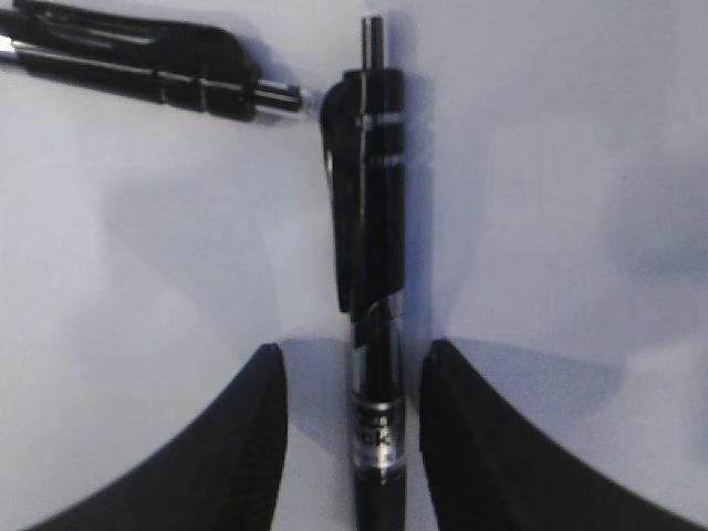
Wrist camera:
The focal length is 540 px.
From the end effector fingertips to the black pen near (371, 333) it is 12 mm.
